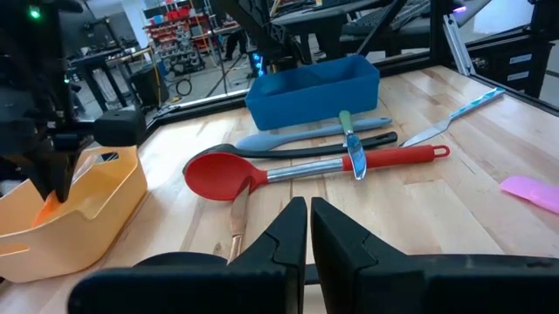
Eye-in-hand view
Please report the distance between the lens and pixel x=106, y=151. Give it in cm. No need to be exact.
About 47 cm
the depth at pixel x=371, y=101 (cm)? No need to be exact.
About 52 cm
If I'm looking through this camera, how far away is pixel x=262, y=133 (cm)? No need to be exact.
About 56 cm
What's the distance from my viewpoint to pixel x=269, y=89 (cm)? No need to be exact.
About 70 cm
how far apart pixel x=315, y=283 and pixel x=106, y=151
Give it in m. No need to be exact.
About 0.41 m
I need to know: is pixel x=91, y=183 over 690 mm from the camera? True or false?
False
